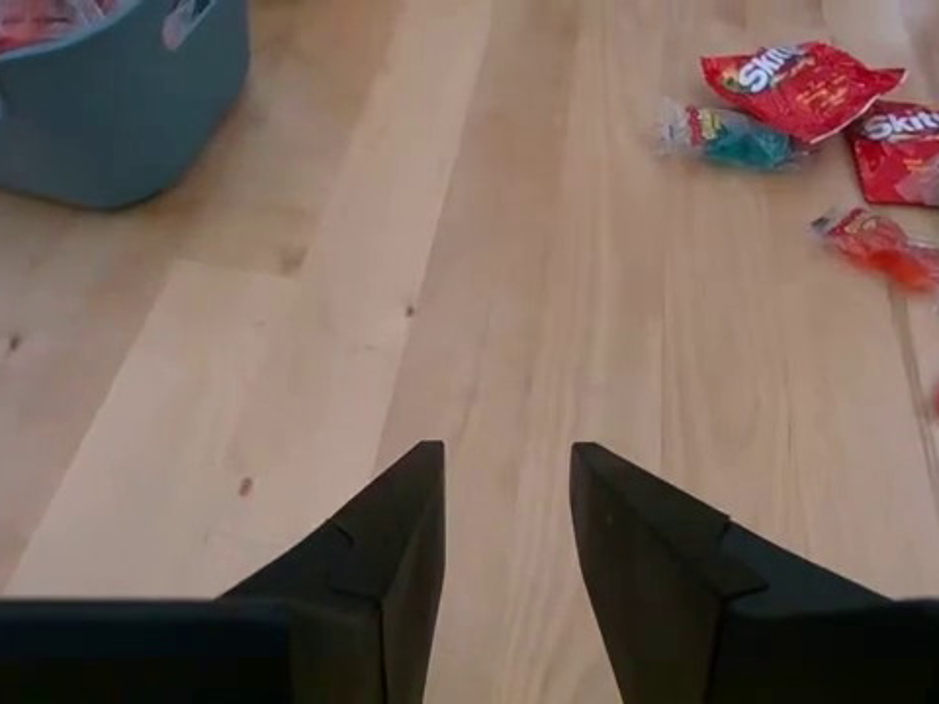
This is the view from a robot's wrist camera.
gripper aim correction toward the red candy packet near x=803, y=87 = Right 5.8 inches, up 2.9 inches.
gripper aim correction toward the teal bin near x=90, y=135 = Left 5.4 inches, up 2.1 inches.
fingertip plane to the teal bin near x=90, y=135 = 5.1 inches.
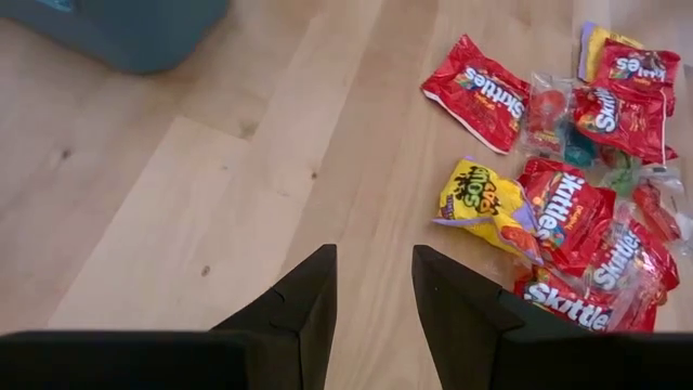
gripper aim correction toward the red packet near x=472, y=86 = Right 3.3 inches, up 1.8 inches.
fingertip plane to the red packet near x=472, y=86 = 7.4 inches.
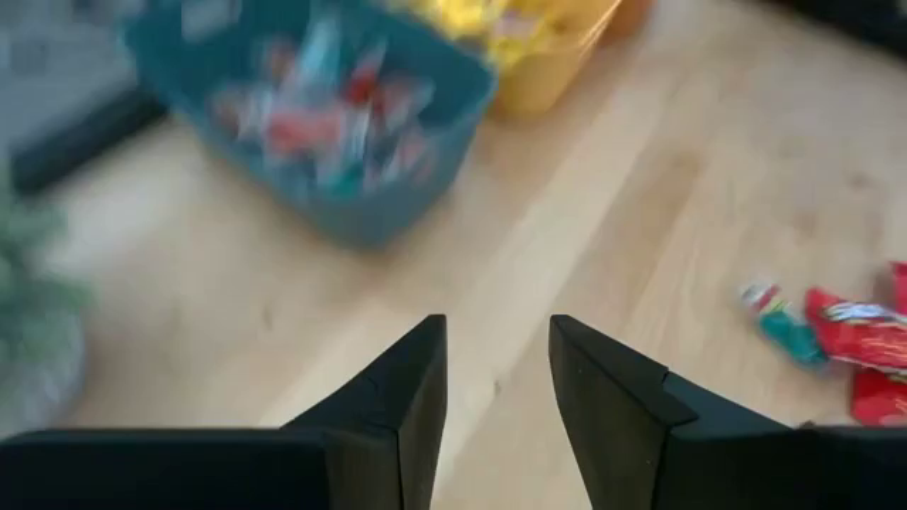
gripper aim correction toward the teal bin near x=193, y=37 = Left 7.4 inches, up 3.6 inches.
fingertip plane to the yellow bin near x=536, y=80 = 10.3 inches.
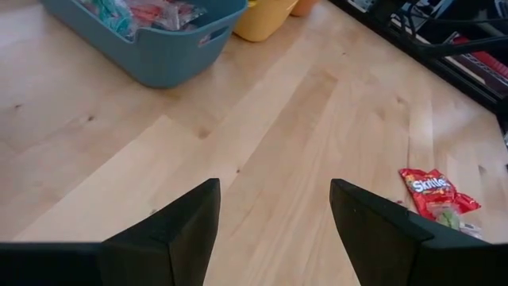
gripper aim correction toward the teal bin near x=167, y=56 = Left 3.5 inches, up 2.1 inches.
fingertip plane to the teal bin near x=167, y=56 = 5.5 inches.
